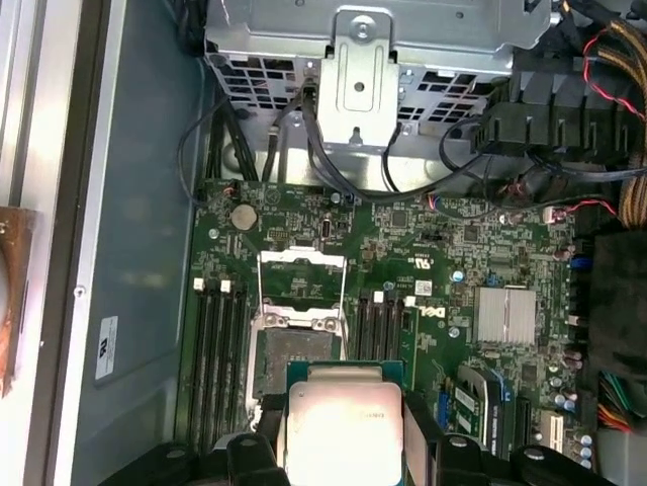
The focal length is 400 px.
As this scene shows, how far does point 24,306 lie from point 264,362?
20.9 cm

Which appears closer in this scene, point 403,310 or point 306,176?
point 403,310

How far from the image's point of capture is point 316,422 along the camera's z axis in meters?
0.145

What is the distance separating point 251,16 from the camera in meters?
0.246

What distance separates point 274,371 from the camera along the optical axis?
308mm

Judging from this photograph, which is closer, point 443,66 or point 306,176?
point 443,66

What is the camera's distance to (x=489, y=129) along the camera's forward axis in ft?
0.816

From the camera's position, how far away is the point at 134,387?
9.43 inches

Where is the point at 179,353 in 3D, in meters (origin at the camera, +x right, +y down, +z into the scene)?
(-0.110, 0.082, 0.309)

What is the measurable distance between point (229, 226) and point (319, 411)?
203mm

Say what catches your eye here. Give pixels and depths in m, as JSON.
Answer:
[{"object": "cpu cover", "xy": [300, 256], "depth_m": 0.314}]

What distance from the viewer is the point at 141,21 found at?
21.3cm

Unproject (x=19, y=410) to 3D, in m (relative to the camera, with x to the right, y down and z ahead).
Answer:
(-0.250, 0.135, 0.329)

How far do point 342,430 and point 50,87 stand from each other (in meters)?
0.377

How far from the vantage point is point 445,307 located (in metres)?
0.315

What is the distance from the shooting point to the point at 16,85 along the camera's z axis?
1.136ft

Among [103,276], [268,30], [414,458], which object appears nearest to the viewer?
[414,458]

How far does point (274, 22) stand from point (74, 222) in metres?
0.168
